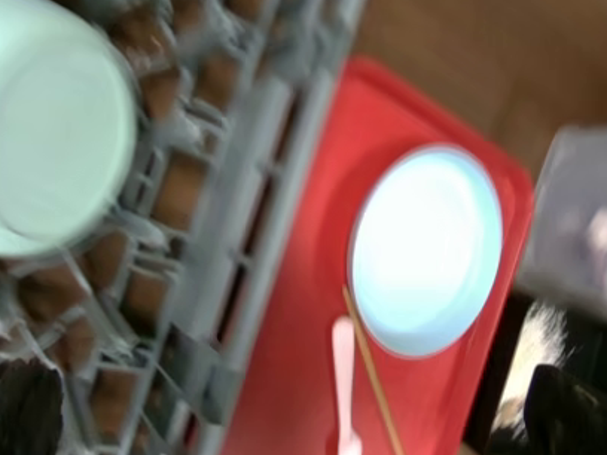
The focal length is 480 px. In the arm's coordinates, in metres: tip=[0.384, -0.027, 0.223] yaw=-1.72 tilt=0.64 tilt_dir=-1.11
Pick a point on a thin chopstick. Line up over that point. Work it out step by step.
Thin chopstick: pixel (347, 295)
Where the gripper would land: (95, 240)
Offset right in the picture ≈ 0.195 m
Offset up in the picture ≈ -0.061 m
Picture right, in the arm's axes = (cos(yaw), sin(yaw)) = (cos(-1.72), sin(-1.72)) = (-0.149, -0.989)
Picture up, in the arm's axes = (-sin(yaw), cos(yaw)) = (0.989, -0.149)
Move = offset right × picture right + offset up × picture up = 0.195 × (-0.149, -0.989) + (-0.061) × (0.989, -0.149) = (-0.089, -0.184) m
Goal = tip + move = (0.384, -0.027) + (-0.089, -0.184) = (0.295, -0.211) m
Distance to move = √((-0.089)² + (-0.184)²) = 0.204 m
Lined up to begin with (within 0.02 m)? 0.204 ≥ 0.02, so no
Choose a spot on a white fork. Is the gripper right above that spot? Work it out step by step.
White fork: pixel (344, 335)
Where the gripper would land: (95, 240)
Offset right in the picture ≈ 0.192 m
Offset up in the picture ≈ -0.093 m
Picture right, in the arm's axes = (cos(yaw), sin(yaw)) = (cos(-1.72), sin(-1.72)) = (-0.149, -0.989)
Picture up, in the arm's axes = (-sin(yaw), cos(yaw)) = (0.989, -0.149)
Move = offset right × picture right + offset up × picture up = 0.192 × (-0.149, -0.989) + (-0.093) × (0.989, -0.149) = (-0.121, -0.176) m
Goal = tip + move = (0.384, -0.027) + (-0.121, -0.176) = (0.263, -0.203) m
Distance to move = √((-0.121)² + (-0.176)²) = 0.214 m
Lined up (within 0.02 m)? 0.214 ≥ 0.02, so no
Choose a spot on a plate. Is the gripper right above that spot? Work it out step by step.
Plate: pixel (427, 234)
Where the gripper would land: (95, 240)
Offset right in the picture ≈ 0.284 m
Offset up in the picture ≈ -0.015 m
Picture right, in the arm's axes = (cos(yaw), sin(yaw)) = (cos(-1.72), sin(-1.72)) = (-0.149, -0.989)
Picture up, in the arm's axes = (-sin(yaw), cos(yaw)) = (0.989, -0.149)
Move = offset right × picture right + offset up × picture up = 0.284 × (-0.149, -0.989) + (-0.015) × (0.989, -0.149) = (-0.057, -0.279) m
Goal = tip + move = (0.384, -0.027) + (-0.057, -0.279) = (0.327, -0.306) m
Distance to move = √((-0.057)² + (-0.279)²) = 0.285 m
Lined up (within 0.02 m)? 0.285 ≥ 0.02, so no
